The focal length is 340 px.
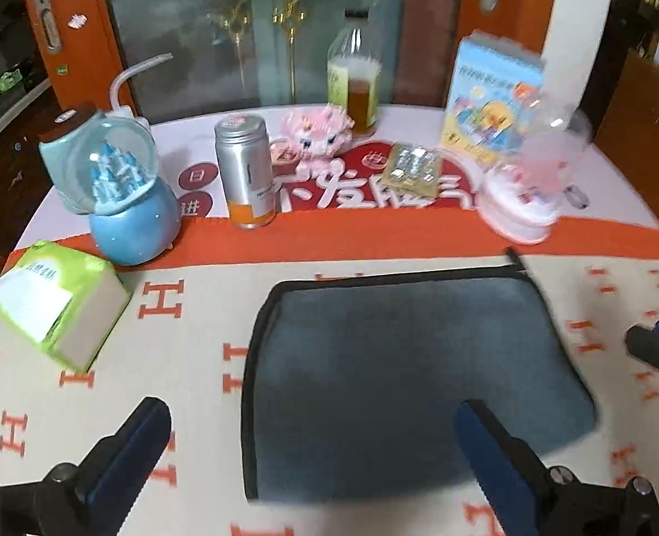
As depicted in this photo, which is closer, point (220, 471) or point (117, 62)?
point (220, 471)

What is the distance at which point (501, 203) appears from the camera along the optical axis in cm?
35.0

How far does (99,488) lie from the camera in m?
0.056

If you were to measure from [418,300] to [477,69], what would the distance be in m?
0.340

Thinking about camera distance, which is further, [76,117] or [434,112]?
[434,112]

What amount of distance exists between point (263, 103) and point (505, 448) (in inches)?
26.93

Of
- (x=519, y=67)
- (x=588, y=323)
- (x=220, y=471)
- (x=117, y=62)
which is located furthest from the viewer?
(x=117, y=62)

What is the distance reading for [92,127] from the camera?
24.1cm

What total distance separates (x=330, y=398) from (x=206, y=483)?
0.114 meters

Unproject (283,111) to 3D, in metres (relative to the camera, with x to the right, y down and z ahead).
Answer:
(-0.075, -0.274, 0.543)

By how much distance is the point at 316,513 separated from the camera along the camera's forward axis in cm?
19.1

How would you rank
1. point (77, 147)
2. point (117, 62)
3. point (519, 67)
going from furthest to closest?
1. point (117, 62)
2. point (519, 67)
3. point (77, 147)

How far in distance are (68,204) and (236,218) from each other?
270 mm

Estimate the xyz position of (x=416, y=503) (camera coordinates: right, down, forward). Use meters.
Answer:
(0.066, 0.166, 0.196)

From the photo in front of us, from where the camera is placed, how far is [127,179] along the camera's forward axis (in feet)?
0.906

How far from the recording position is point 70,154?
239 millimetres

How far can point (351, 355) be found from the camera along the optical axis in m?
0.261

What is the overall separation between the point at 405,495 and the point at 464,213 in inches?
12.38

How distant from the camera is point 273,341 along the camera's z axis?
265mm

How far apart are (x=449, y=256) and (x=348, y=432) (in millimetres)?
211

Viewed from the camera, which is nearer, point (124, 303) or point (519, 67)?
point (124, 303)

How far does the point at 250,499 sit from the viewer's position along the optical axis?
18.6 centimetres

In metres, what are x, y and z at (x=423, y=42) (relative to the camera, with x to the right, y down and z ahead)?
(0.184, -0.437, 0.530)
